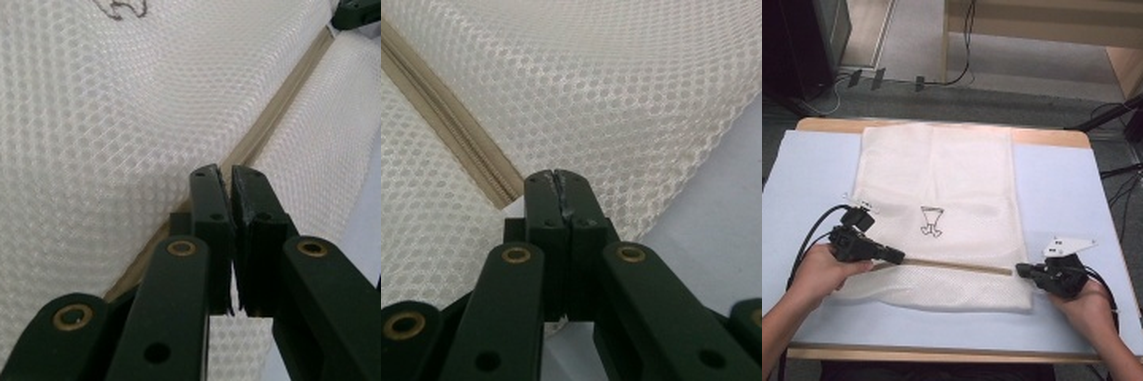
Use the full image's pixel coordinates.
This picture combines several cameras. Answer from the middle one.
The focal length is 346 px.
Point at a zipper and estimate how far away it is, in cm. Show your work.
Pixel: (435, 102)
Edges: (415, 106), (443, 83)
Size in pixels = sqrt((443 - 415)^2 + (106 - 83)^2) = 36 px
Real size ≈ 1.3 cm
Depth = focal length * real size / size in pixels = 346 * 1.3 / 36 = 12.5 cm
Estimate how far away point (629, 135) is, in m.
0.095
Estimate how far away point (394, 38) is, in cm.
13.9
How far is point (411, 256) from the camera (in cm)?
8.8
